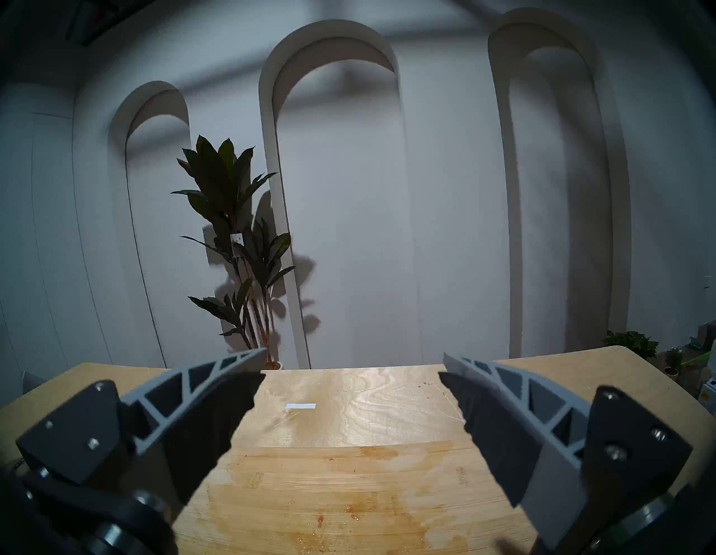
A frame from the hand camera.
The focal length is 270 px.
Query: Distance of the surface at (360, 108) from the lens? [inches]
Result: ~61.6 inches
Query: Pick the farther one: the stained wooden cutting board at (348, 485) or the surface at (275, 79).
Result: the surface at (275, 79)
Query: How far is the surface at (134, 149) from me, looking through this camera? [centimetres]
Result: ~179.3 centimetres
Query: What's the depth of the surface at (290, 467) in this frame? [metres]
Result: ~0.250 metres
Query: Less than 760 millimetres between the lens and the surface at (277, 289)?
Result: nope
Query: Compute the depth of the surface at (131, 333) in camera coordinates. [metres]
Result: ~1.892 metres
